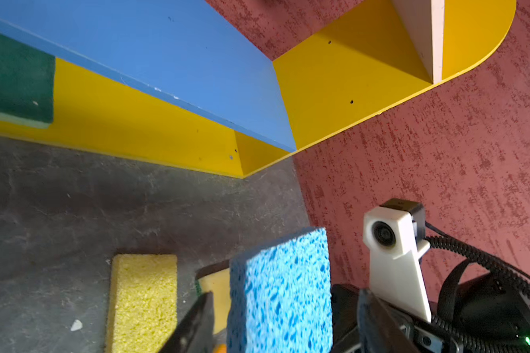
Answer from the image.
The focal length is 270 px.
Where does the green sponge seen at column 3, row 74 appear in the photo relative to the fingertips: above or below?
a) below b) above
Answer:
b
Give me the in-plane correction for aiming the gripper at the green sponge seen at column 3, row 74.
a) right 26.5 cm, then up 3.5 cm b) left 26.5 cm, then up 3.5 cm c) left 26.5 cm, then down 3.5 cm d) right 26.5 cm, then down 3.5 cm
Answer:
b
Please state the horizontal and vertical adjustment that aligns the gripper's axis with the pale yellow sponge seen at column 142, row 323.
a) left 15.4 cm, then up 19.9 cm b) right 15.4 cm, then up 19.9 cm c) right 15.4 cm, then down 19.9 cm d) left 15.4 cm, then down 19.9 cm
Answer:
d
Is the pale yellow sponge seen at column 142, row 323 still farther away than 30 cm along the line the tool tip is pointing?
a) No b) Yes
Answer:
a
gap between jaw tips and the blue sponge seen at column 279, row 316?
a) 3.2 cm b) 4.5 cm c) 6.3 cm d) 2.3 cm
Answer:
b
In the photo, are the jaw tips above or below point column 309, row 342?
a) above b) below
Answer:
a
